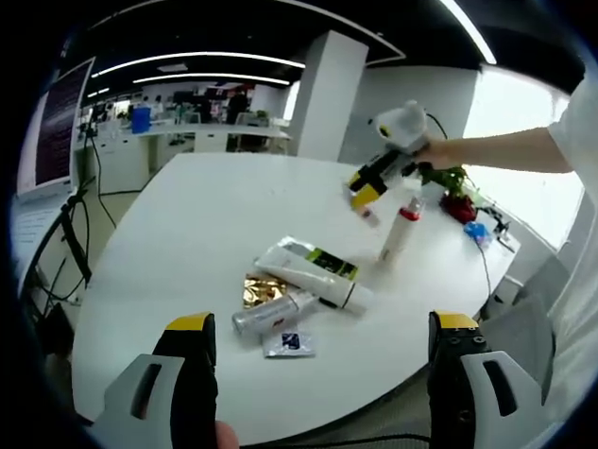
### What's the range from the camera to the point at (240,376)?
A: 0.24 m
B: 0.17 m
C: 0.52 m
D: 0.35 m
B

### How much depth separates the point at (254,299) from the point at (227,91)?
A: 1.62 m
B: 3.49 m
B

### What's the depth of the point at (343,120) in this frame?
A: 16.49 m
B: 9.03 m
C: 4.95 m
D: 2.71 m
D

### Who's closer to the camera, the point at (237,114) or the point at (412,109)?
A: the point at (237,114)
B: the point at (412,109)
B

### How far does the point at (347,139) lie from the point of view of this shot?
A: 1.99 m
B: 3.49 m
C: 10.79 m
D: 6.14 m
B

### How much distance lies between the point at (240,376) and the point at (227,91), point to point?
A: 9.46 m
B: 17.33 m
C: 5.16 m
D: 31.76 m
C

